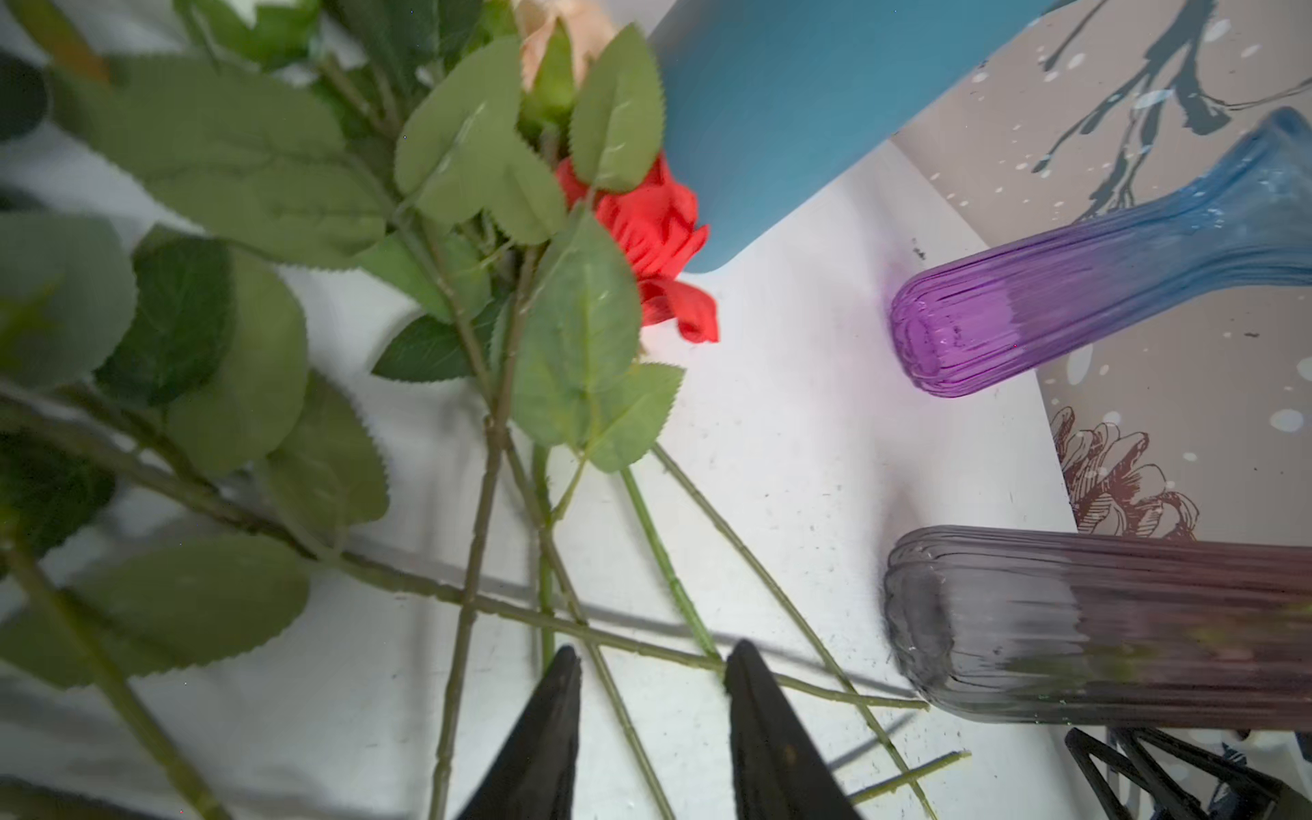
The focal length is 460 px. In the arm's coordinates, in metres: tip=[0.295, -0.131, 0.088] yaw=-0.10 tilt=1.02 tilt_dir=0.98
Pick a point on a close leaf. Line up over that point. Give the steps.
Close leaf: at (229, 143)
Spot straight below the gripper: (504, 642)
Offset right in the picture ≈ -0.096 m
Offset up in the picture ≈ 0.116 m
Picture right, in the arm's axes = (cos(yaw), sin(yaw)) = (cos(-0.10), sin(-0.10)) = (0.995, -0.100)
Picture up, in the arm's axes = (-sin(yaw), cos(yaw)) = (0.100, 0.995)
Move = offset right * picture right + offset up * picture up = -0.096 * (0.995, -0.100) + 0.116 * (0.100, 0.995) = (-0.084, 0.125) m
New position = tip + move = (0.295, -0.131) + (-0.084, 0.125) = (0.211, -0.006) m
Distance to move = sqrt((-0.084)^2 + 0.125^2) = 0.151 m
Lined up to begin with (within 0.02 m)? 0.151 >= 0.02, so no
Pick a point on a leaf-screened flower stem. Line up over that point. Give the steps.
Leaf-screened flower stem: at (776, 590)
Spot straight below the gripper: (504, 642)
Offset right in the picture ≈ 0.136 m
Offset up in the picture ≈ 0.016 m
Picture right, in the arm's axes = (cos(yaw), sin(yaw)) = (cos(-0.10), sin(-0.10)) = (0.995, -0.100)
Picture up, in the arm's axes = (-sin(yaw), cos(yaw)) = (0.100, 0.995)
Move = offset right * picture right + offset up * picture up = 0.136 * (0.995, -0.100) + 0.016 * (0.100, 0.995) = (0.137, 0.002) m
New position = tip + move = (0.295, -0.131) + (0.137, 0.002) = (0.432, -0.129) m
Distance to move = sqrt(0.137^2 + 0.002^2) = 0.137 m
Lined up to begin with (within 0.02 m)? 0.137 >= 0.02, so no
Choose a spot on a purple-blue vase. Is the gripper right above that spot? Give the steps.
Purple-blue vase: at (1000, 311)
Spot straight below the gripper: (504, 642)
Offset right in the picture ≈ 0.320 m
Offset up in the picture ≈ 0.195 m
Picture right, in the arm's axes = (cos(yaw), sin(yaw)) = (cos(-0.10), sin(-0.10)) = (0.995, -0.100)
Picture up, in the arm's axes = (-sin(yaw), cos(yaw)) = (0.100, 0.995)
Move = offset right * picture right + offset up * picture up = 0.320 * (0.995, -0.100) + 0.195 * (0.100, 0.995) = (0.338, 0.162) m
New position = tip + move = (0.295, -0.131) + (0.338, 0.162) = (0.633, 0.031) m
Distance to move = sqrt(0.338^2 + 0.162^2) = 0.375 m
Lined up (within 0.02 m)? 0.375 >= 0.02, so no
